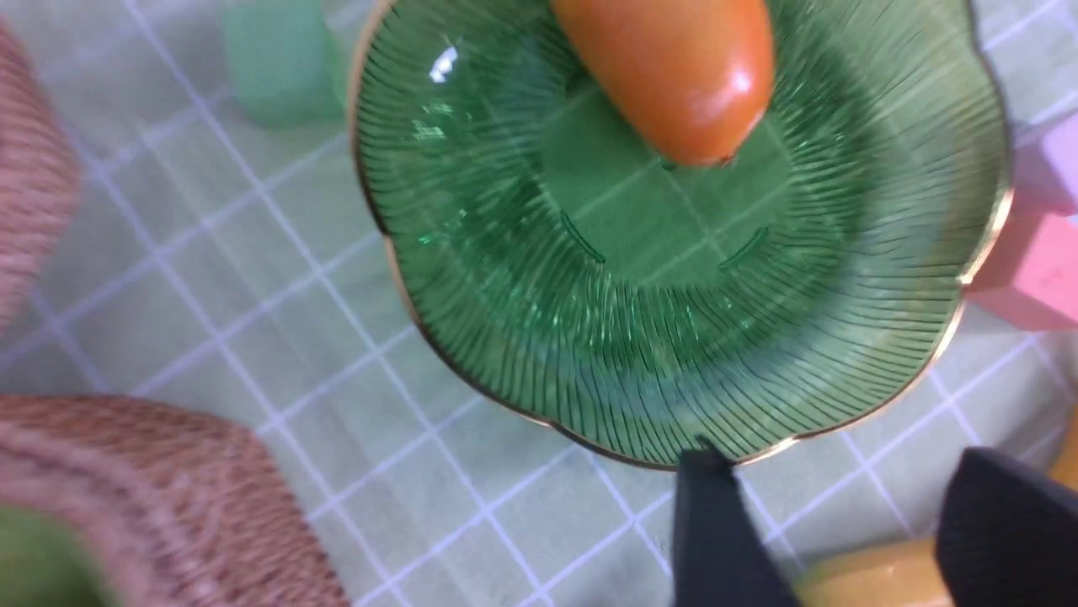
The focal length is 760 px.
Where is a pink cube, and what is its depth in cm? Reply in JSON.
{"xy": [1023, 287], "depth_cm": 30.0}
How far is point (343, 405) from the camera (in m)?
0.312
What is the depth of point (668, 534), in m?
0.326
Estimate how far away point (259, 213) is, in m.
0.314
